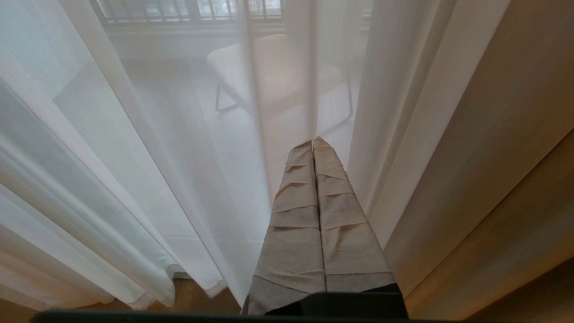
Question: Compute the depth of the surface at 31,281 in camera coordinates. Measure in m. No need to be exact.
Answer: about 0.91 meters

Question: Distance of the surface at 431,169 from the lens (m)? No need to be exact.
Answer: about 0.47 meters

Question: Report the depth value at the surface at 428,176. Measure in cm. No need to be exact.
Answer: about 48 centimeters

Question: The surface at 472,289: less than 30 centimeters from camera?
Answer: nope

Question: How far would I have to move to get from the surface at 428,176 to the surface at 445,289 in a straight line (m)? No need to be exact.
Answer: about 0.28 meters

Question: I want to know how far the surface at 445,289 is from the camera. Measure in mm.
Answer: about 595 millimeters

